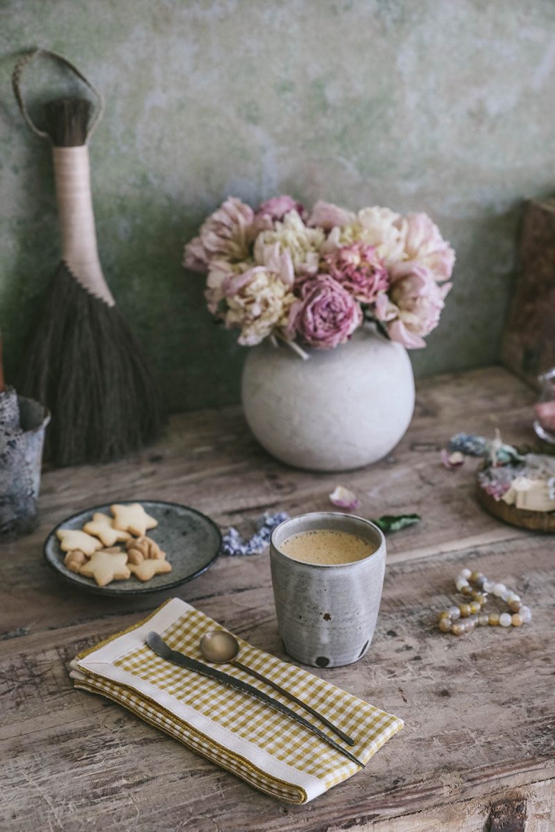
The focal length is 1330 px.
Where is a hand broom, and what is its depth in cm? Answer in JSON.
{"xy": [84, 312], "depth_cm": 130.4}
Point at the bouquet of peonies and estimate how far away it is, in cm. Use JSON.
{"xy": [321, 271], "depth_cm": 124.0}
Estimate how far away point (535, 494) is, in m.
1.203
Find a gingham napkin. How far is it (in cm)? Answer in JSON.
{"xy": [230, 708], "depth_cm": 98.1}
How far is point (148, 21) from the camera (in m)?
1.280
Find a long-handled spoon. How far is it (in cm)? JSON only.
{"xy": [240, 686], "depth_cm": 99.2}
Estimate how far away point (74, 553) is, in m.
1.131
